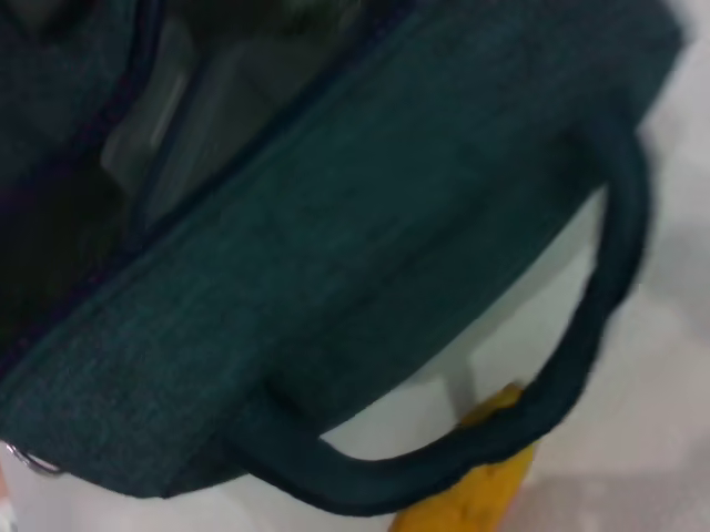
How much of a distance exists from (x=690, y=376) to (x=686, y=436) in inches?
0.96

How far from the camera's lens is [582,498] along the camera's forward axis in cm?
27.5

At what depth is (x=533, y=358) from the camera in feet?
0.952

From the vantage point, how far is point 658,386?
281 mm

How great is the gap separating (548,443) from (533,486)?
0.018 meters

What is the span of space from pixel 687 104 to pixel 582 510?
0.188 m

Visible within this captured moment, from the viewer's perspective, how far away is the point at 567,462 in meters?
0.279

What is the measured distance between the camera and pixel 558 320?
0.962 feet

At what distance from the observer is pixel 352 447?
0.294 m

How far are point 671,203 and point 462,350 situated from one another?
11.5cm

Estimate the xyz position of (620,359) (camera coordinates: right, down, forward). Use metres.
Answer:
(0.109, 0.038, 0.286)

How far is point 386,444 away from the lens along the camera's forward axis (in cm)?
29.2

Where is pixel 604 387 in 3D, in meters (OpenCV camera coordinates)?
(0.102, 0.050, 0.285)

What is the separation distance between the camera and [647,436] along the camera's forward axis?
27.7cm

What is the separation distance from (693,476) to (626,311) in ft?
0.231

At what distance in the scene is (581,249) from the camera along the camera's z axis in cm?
30.1

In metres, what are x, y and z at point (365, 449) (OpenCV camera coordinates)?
(0.001, 0.079, 0.293)

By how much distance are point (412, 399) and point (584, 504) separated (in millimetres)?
80
